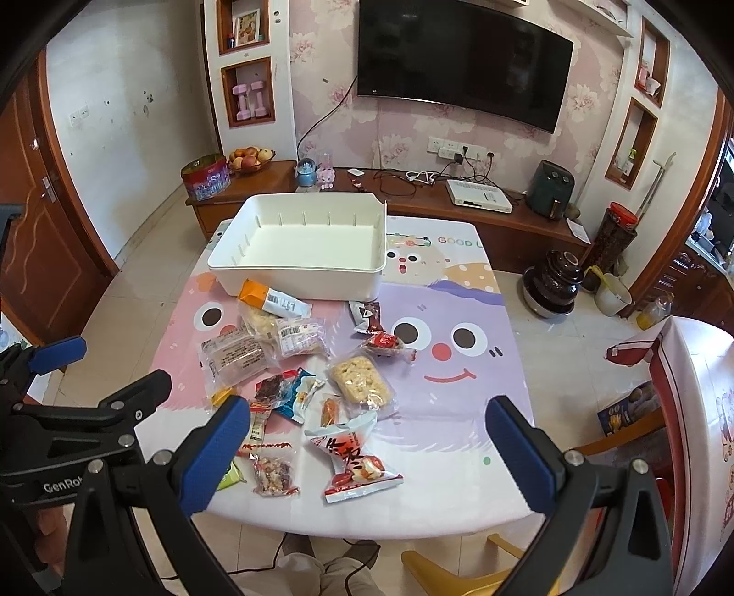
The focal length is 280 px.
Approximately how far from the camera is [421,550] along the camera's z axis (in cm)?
71.5

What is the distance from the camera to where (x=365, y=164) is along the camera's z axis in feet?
4.779

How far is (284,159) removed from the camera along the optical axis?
133.3cm

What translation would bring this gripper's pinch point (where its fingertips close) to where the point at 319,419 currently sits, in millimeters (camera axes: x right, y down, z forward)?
(-67, 107, 236)

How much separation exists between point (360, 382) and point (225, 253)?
1.170 feet

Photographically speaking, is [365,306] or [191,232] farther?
[191,232]

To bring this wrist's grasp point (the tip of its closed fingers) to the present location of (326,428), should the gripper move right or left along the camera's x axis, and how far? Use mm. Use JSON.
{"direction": "left", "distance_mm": 51}

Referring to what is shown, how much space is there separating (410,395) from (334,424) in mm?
124

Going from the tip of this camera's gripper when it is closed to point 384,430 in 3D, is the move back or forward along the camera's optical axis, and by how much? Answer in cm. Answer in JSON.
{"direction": "forward", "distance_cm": 23.0}

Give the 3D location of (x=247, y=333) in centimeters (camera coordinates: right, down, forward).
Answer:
(-18.2, 2.6, 39.8)

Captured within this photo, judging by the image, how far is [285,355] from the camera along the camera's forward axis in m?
0.371

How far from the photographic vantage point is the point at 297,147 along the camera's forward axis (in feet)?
4.533

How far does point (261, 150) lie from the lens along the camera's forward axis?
1182mm

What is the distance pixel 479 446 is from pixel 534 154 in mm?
1647

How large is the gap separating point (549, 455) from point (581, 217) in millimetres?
1958

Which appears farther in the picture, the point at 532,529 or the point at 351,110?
the point at 351,110

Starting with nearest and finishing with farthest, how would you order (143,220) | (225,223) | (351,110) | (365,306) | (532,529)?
(365,306) < (225,223) < (532,529) < (351,110) < (143,220)

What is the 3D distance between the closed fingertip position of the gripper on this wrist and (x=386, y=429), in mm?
260

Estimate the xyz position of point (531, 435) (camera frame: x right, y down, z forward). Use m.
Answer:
(0.056, 0.041, 0.078)

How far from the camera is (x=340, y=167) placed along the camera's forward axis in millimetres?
1480

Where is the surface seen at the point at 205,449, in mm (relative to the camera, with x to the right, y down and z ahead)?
(-53, 44, 73)

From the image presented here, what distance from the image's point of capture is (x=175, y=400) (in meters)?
0.364

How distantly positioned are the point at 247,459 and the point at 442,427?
274 mm

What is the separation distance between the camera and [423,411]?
1.232 feet

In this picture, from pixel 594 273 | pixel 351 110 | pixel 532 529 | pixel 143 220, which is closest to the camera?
pixel 532 529

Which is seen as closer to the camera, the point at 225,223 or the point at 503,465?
the point at 503,465

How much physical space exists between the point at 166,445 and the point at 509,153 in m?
1.856
